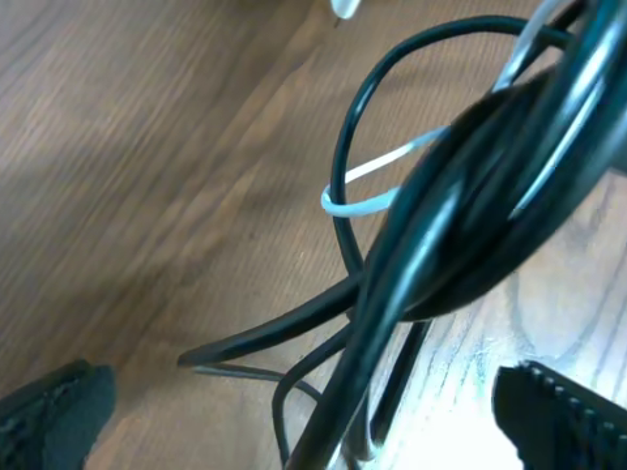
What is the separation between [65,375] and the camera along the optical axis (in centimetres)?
8.3

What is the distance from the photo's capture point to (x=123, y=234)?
0.281 m

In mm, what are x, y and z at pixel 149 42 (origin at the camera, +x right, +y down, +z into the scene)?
(-127, -149, 324)

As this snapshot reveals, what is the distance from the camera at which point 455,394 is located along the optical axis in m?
0.264

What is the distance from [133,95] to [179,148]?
5.6 cm

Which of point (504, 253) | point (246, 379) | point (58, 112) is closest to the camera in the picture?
point (504, 253)

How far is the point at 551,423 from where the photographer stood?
81 mm

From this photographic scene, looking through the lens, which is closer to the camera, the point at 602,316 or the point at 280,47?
the point at 602,316

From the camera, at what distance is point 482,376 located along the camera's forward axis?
0.878 ft

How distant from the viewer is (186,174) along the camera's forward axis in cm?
29.5

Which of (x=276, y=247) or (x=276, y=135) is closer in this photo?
(x=276, y=247)

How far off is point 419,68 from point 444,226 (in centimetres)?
29.0

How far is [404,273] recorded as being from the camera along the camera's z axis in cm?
7.7

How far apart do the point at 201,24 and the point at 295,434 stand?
1.002 feet

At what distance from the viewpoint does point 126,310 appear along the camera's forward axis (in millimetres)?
267

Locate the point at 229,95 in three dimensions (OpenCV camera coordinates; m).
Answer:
(-0.063, -0.103, 0.314)

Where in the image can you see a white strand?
[366,205]

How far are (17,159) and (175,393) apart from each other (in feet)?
0.646
